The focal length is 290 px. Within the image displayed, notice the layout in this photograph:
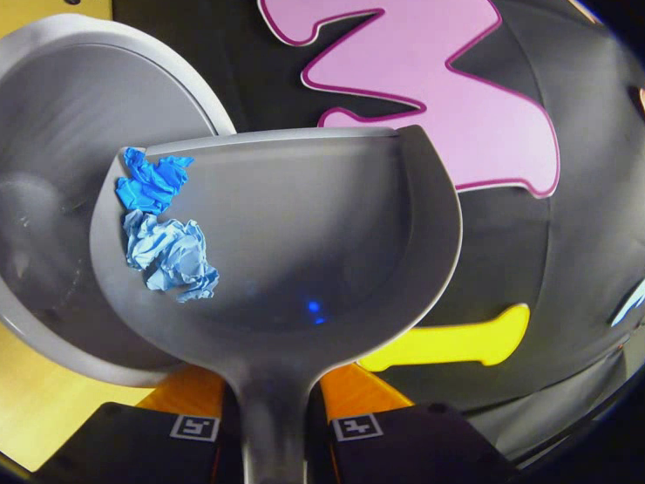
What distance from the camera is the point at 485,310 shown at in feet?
1.228

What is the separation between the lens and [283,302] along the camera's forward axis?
0.485ft

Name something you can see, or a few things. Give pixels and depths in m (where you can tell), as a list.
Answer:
- open white garbage bin (58, 131)
- bright blue paper ball (151, 180): 0.145 m
- grey dustpan (311, 244): 0.158 m

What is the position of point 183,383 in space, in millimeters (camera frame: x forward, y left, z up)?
(91, 53, -68)

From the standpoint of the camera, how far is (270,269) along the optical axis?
0.153 m

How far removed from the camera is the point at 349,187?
16.6cm

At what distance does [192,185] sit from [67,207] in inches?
5.28

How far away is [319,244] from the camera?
0.159 m

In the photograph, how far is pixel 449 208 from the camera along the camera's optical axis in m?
0.144

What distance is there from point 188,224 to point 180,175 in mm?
37

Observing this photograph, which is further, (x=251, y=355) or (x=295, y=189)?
(x=295, y=189)

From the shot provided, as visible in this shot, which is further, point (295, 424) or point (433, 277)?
point (433, 277)

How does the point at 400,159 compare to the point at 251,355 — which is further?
the point at 400,159

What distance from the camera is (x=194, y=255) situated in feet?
0.478

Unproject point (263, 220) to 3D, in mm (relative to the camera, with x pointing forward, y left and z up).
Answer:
(158, 34, 14)

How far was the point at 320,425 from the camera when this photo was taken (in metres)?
0.075

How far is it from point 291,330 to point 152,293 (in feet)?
0.263

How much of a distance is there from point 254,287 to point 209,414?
0.283ft
